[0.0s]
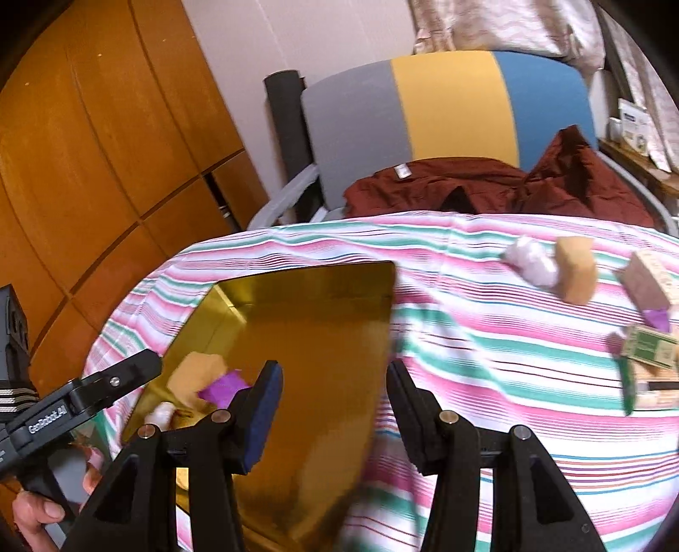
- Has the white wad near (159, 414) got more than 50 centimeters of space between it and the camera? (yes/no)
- No
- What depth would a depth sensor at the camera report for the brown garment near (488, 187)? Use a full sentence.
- From where the picture was taken, the brown garment near (488, 187) is about 64.1 centimeters away.
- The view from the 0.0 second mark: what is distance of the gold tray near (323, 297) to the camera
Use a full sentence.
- Along the camera's viewing axis, the gold tray near (323, 297) is 32.2 centimeters out.
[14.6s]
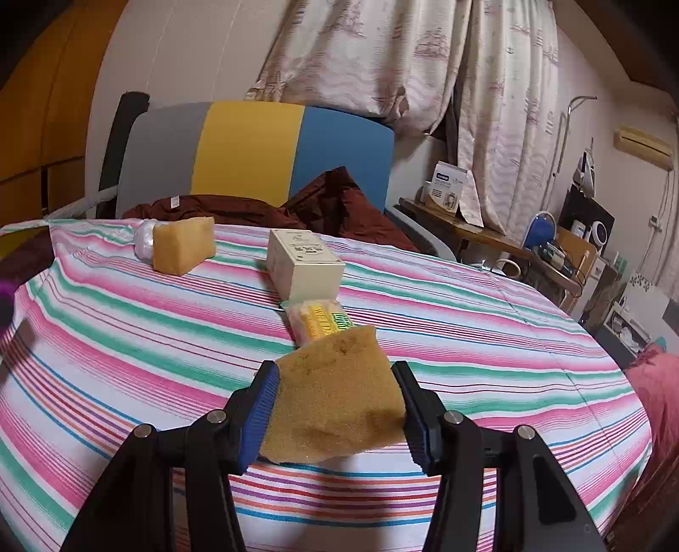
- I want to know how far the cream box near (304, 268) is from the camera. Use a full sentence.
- Measured from the camera, the cream box near (304, 268) is 22.2 centimeters away.
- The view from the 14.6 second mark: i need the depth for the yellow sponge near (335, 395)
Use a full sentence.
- Relative to the camera, the yellow sponge near (335, 395) sits at a depth of 10.0 centimeters.
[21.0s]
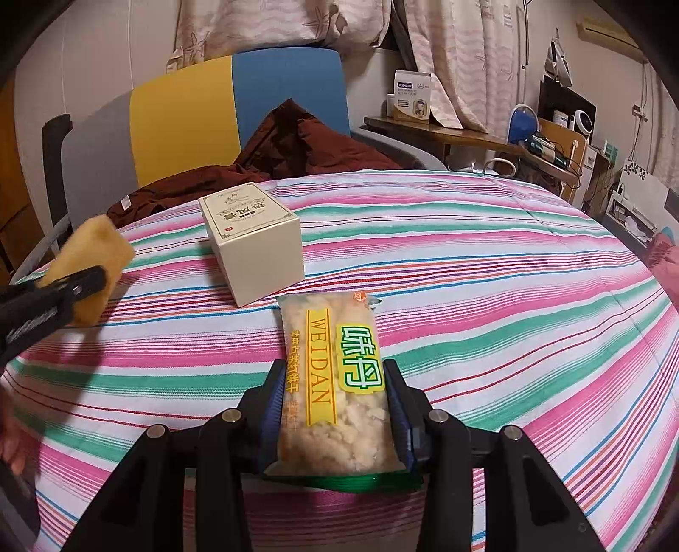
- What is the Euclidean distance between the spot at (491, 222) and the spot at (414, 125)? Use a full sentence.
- The real-world distance between the spot at (491, 222) and the spot at (414, 125) is approximately 72.5 centimeters.
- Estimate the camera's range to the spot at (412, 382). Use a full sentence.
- In this image, the depth of the spot at (412, 382) is roughly 11.9 centimeters.
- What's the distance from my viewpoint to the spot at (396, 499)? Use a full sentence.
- Along the camera's viewing axis, the spot at (396, 499) is 7.9 centimeters out.
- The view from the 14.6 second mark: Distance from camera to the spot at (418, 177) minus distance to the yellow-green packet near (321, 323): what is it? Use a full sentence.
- The depth gap between the yellow-green packet near (321, 323) and the farther spot at (418, 177) is 101.1 centimeters.
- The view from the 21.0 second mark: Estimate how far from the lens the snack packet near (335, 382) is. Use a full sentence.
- The snack packet near (335, 382) is at a depth of 10.0 centimeters.
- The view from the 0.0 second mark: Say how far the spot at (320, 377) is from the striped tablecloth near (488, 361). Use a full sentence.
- The spot at (320, 377) and the striped tablecloth near (488, 361) sit about 15.9 centimeters from each other.
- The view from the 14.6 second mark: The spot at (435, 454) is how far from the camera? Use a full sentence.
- The camera's distance to the spot at (435, 454) comes out to 6.3 centimeters.
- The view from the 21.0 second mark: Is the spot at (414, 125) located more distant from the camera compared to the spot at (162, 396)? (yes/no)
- Yes
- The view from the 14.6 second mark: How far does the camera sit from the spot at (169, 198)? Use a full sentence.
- The spot at (169, 198) appears at a camera distance of 75.8 centimeters.
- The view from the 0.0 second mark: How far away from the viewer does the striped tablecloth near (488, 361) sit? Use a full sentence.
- From where the picture was taken, the striped tablecloth near (488, 361) is about 19.3 centimeters away.
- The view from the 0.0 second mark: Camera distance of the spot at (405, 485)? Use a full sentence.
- The spot at (405, 485) appears at a camera distance of 14.5 centimeters.
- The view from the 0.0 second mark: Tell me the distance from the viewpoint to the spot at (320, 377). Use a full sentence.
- The spot at (320, 377) lies at roughly 24.6 centimeters from the camera.
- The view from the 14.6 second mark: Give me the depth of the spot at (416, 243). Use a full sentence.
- The estimated depth of the spot at (416, 243) from the camera is 70.2 centimeters.
